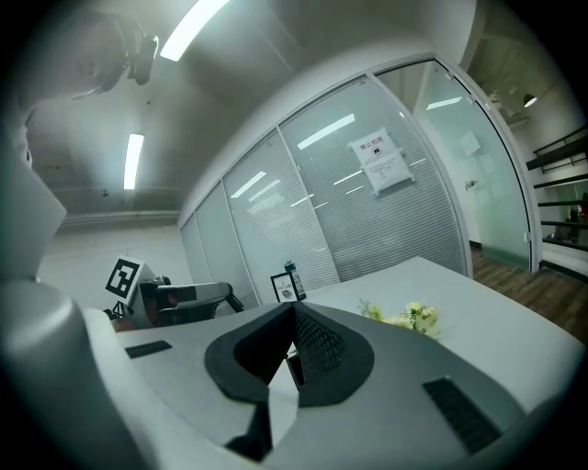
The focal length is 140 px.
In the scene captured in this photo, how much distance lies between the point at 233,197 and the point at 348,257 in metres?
1.598

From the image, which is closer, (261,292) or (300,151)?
(300,151)

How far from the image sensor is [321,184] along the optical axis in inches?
46.37

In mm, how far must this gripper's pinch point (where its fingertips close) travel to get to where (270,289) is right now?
1621

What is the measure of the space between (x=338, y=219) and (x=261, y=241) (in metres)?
0.897

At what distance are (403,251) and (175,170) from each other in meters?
4.194

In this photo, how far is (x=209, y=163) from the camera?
2.031m

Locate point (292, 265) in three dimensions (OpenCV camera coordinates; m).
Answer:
(-0.008, 0.199, 0.866)

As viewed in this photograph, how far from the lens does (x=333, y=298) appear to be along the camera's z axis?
0.695 m

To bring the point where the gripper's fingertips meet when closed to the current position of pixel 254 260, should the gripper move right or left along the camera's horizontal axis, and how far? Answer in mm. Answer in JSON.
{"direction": "left", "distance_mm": 473}

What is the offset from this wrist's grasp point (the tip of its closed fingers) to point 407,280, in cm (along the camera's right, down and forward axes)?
(53.5, 16.2, 41.7)

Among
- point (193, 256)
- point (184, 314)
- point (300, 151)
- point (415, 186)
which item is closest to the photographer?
point (184, 314)

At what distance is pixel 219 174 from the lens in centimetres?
190.6

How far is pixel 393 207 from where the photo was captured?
912mm

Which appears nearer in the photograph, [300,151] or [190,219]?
[300,151]

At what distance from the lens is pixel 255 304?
69.10 inches

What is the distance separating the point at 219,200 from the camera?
6.419 ft

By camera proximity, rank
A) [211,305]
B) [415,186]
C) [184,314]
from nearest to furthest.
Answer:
[184,314]
[211,305]
[415,186]

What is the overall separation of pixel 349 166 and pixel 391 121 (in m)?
0.550

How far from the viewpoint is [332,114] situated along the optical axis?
103.7cm

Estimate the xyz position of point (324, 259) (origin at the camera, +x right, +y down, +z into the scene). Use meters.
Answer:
(0.277, 0.224, 1.217)

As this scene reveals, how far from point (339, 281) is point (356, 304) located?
0.644m

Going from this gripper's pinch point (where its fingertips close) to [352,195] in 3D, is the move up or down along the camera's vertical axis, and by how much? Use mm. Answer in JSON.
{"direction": "up", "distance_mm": 373}

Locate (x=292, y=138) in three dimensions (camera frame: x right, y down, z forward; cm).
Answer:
(-1.2, -99.1, 126.2)

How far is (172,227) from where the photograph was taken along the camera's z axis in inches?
114.25

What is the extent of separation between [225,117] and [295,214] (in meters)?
2.162

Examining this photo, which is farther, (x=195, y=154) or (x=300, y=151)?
(x=195, y=154)
